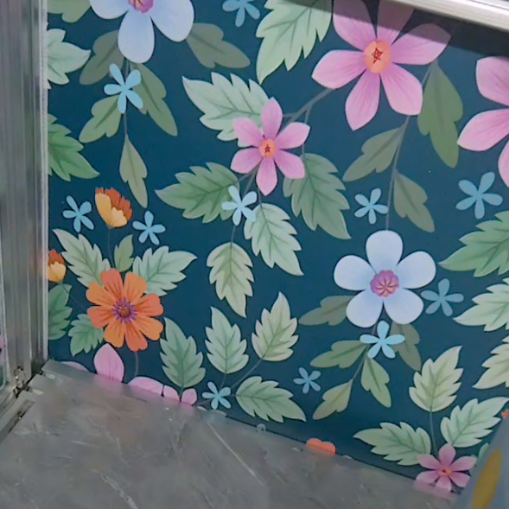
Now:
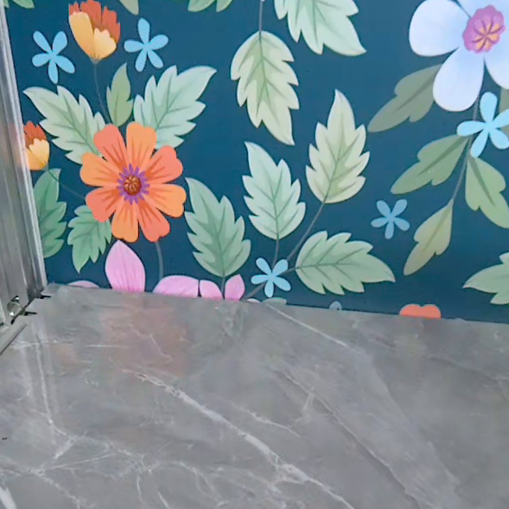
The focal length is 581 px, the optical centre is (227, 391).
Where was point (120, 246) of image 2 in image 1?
[108, 347]
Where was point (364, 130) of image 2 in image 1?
[296, 321]
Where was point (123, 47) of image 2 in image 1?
[132, 224]
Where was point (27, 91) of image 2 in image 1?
[55, 230]
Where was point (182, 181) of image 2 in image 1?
[161, 319]
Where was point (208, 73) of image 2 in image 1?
[191, 257]
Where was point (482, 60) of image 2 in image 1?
[381, 301]
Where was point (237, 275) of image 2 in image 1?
[192, 388]
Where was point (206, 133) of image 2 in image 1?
[184, 293]
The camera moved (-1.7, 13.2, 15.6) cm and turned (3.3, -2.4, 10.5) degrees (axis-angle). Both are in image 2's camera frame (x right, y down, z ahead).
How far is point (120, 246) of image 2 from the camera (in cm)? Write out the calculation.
In image 1: (108, 347)
Lens distortion: small, but non-square pixels can throw off triangulation
Depth by eye ≈ 50.2 cm
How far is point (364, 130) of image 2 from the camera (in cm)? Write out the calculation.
In image 1: (296, 321)
Lens distortion: small, but non-square pixels can throw off triangulation
Depth by eye ≈ 41.9 cm
